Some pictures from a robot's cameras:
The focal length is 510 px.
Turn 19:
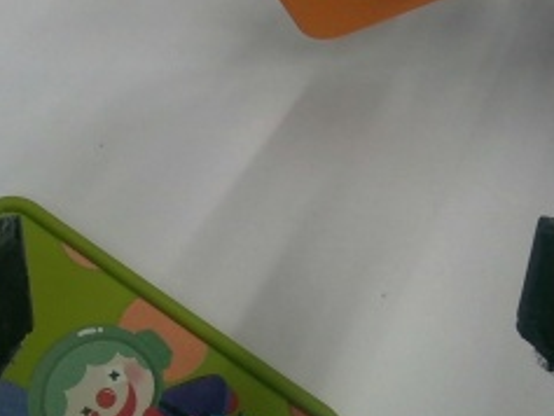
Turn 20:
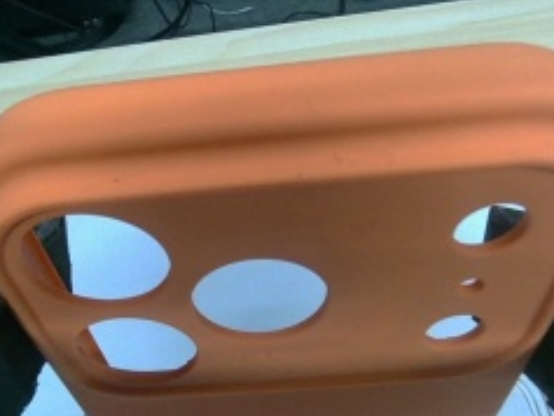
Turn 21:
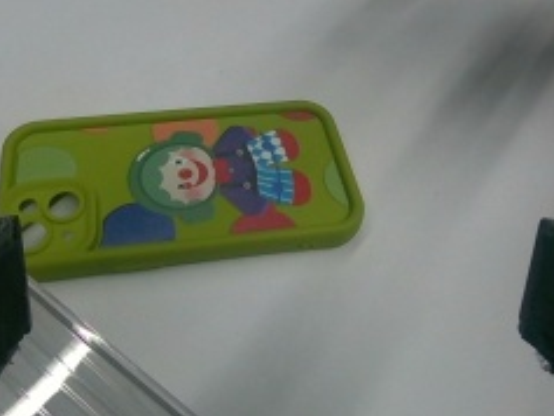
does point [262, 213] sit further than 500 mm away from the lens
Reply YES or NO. NO.
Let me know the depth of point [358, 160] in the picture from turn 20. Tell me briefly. Maybe 51 mm.
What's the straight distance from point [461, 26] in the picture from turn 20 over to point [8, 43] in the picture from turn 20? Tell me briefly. Roughly 1085 mm in a straight line.
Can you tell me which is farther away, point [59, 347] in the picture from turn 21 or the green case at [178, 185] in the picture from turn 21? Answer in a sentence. The green case at [178, 185] in the picture from turn 21 is farther.
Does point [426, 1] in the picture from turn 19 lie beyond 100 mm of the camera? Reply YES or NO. YES.
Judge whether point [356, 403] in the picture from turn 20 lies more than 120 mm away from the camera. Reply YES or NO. NO.
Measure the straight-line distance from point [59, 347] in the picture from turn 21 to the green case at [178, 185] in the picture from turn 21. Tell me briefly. Around 79 mm, point to point.
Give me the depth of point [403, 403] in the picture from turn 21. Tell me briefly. Roughly 189 mm.
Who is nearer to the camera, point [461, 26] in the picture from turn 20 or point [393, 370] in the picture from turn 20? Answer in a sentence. Point [393, 370] in the picture from turn 20 is nearer.
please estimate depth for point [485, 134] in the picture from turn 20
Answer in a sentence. The camera is 51 mm from point [485, 134] in the picture from turn 20.
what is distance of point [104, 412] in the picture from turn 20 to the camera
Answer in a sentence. The camera is 84 mm from point [104, 412] in the picture from turn 20.
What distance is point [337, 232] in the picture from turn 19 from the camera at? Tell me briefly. Estimated at 205 mm.
